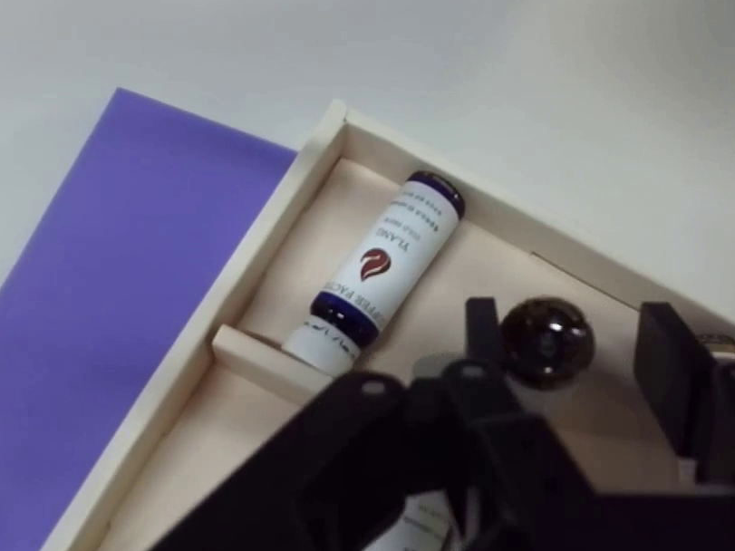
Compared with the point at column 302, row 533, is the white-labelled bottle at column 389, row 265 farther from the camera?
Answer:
yes
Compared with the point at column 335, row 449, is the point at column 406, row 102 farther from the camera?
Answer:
yes
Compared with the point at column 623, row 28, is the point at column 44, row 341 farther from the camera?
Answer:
no
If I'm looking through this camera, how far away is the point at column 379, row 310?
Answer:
21.3 centimetres or so.
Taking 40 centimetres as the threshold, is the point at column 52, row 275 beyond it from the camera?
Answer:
no
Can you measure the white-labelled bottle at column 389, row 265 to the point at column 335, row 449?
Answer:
Around 11.8 centimetres.
